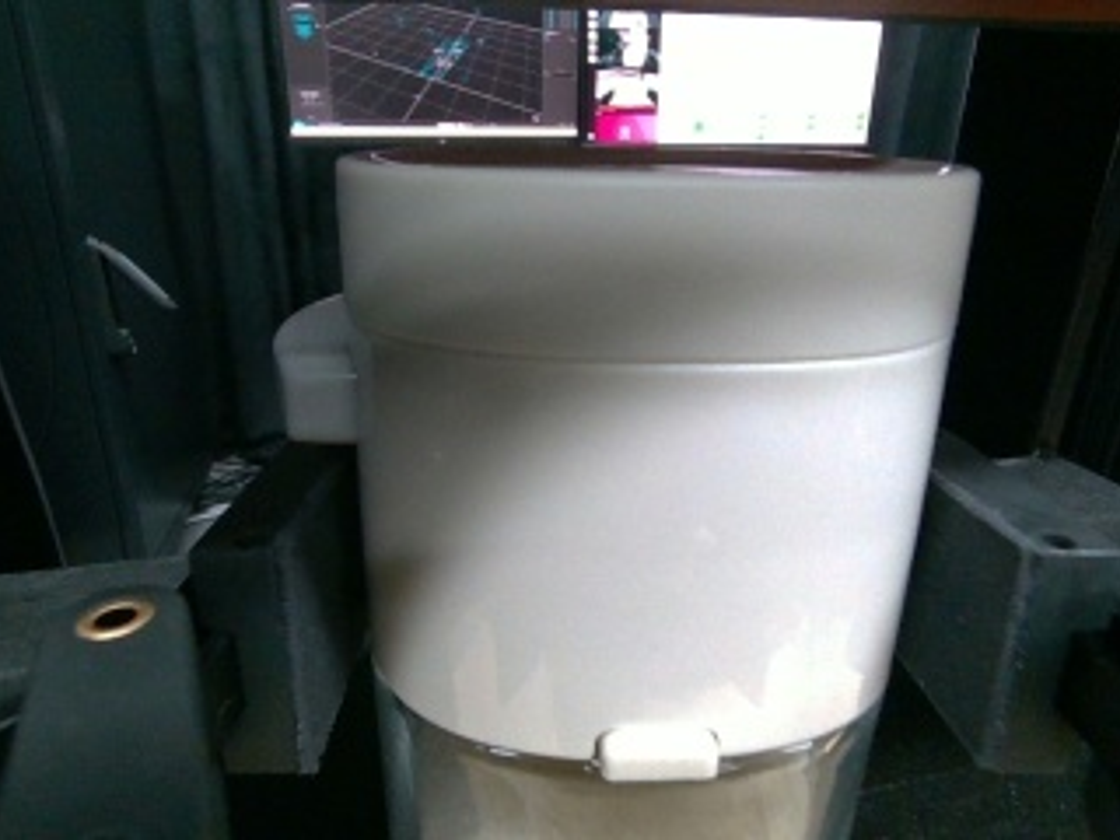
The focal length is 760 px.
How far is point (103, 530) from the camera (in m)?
1.289
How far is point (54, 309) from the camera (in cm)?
116.4
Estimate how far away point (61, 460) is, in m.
1.188
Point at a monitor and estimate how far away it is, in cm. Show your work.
Pixel: (407, 71)
Endpoints: (288, 70), (575, 70)
Size in the image = 575 - 288 = 287 px
Actual size ~ 58.8 cm
Depth = focal length * actual size / size in the image = 760 * 58.8 / 287 = 155.7 cm
